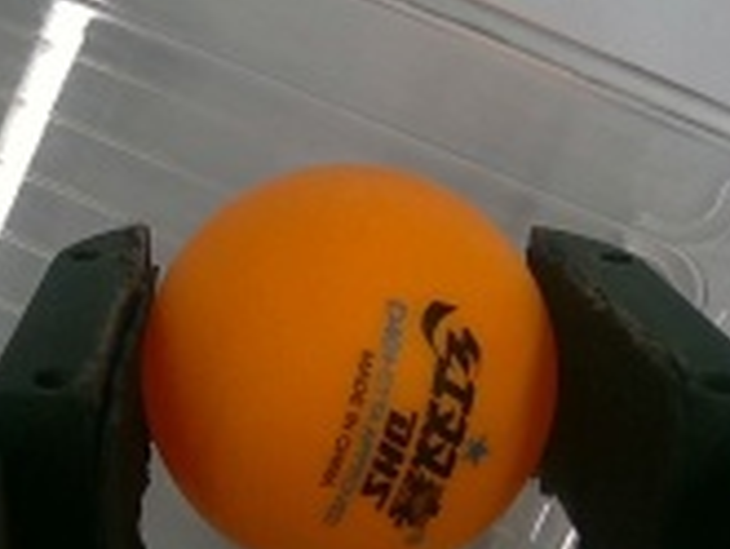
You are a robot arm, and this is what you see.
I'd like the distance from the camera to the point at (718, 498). 7.4 cm
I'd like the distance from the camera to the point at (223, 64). 15.3 cm
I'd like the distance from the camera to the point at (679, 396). 7.3 cm
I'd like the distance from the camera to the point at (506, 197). 15.5 cm
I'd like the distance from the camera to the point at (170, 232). 15.5 cm
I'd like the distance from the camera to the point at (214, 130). 15.4 cm
